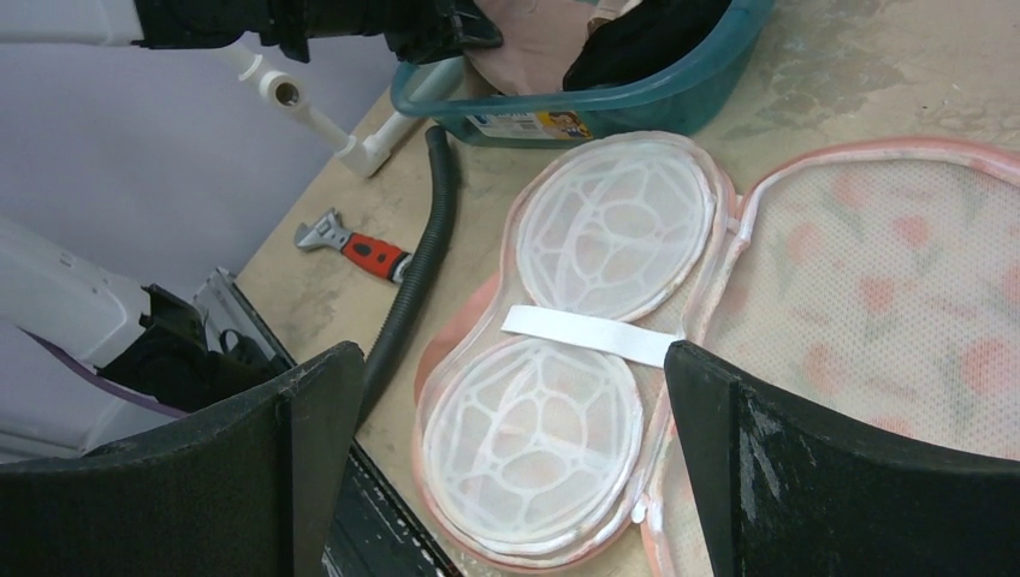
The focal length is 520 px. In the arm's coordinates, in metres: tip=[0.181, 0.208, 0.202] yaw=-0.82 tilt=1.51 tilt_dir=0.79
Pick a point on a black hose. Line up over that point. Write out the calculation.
Black hose: pixel (384, 360)
Where the gripper would land: (700, 494)
Gap right in the picture ~ -0.235 m
Gap up in the picture ~ 0.135 m
Picture right, in the arm's axes = (cos(yaw), sin(yaw)) = (cos(-0.82), sin(-0.82)) = (0.682, -0.731)
Picture up, in the arm's axes = (-sin(yaw), cos(yaw)) = (0.731, 0.682)
Move = gap right * picture right + gap up * picture up = -0.235 * (0.682, -0.731) + 0.135 * (0.731, 0.682) = (-0.062, 0.264) m
Target = tip + move = (0.181, 0.208) + (-0.062, 0.264) = (0.119, 0.472) m
Distance to move = sqrt((-0.062)**2 + 0.264**2) = 0.271 m
Already lined up (within 0.02 m)? 0.271 >= 0.02, so no
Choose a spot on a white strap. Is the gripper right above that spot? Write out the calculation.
White strap: pixel (614, 337)
Where the gripper would land: (700, 494)
Gap right in the picture ~ -0.032 m
Gap up in the picture ~ 0.100 m
Picture right, in the arm's axes = (cos(yaw), sin(yaw)) = (cos(-0.82), sin(-0.82)) = (0.682, -0.731)
Picture up, in the arm's axes = (-sin(yaw), cos(yaw)) = (0.731, 0.682)
Move = gap right * picture right + gap up * picture up = -0.032 * (0.682, -0.731) + 0.100 * (0.731, 0.682) = (0.051, 0.092) m
Target = tip + move = (0.181, 0.208) + (0.051, 0.092) = (0.232, 0.300) m
Distance to move = sqrt(0.051**2 + 0.092**2) = 0.105 m
Lined up (within 0.02 m)? 0.105 >= 0.02, so no
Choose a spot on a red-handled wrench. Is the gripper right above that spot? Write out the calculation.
Red-handled wrench: pixel (380, 257)
Where the gripper would land: (700, 494)
Gap right in the picture ~ -0.266 m
Gap up in the picture ~ 0.259 m
Picture right, in the arm's axes = (cos(yaw), sin(yaw)) = (cos(-0.82), sin(-0.82)) = (0.682, -0.731)
Picture up, in the arm's axes = (-sin(yaw), cos(yaw)) = (0.731, 0.682)
Move = gap right * picture right + gap up * picture up = -0.266 * (0.682, -0.731) + 0.259 * (0.731, 0.682) = (0.008, 0.371) m
Target = tip + move = (0.181, 0.208) + (0.008, 0.371) = (0.189, 0.579) m
Distance to move = sqrt(0.008**2 + 0.371**2) = 0.371 m
Lined up (within 0.02 m)? 0.371 >= 0.02, so no
